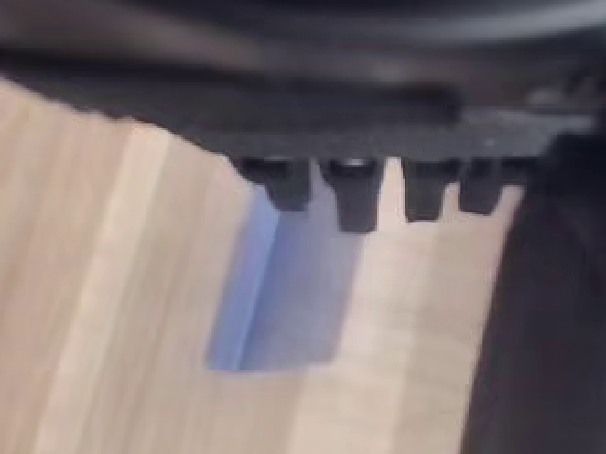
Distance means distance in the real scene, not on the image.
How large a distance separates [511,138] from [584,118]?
11 mm

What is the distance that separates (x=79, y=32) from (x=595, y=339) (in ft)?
0.187

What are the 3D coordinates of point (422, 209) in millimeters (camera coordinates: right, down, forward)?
(24, -3, 107)

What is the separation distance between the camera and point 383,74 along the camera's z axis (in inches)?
2.04

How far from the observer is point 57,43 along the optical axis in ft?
0.181

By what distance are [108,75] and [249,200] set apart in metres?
0.439

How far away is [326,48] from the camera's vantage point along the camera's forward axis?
0.165 ft

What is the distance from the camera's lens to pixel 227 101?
2.30 inches

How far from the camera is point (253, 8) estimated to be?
1.93 inches

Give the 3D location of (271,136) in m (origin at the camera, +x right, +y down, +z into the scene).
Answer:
(-0.003, -0.010, 0.065)

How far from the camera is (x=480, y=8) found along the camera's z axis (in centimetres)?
4.5

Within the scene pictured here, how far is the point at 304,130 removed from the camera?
63 mm

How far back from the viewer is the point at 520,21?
45 mm

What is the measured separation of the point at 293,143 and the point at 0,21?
0.030 metres

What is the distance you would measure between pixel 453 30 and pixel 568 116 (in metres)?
0.016

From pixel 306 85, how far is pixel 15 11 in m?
0.025

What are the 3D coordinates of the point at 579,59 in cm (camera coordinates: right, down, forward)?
(2.5, -1.5, 4.6)

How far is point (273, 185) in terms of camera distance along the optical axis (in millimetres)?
101
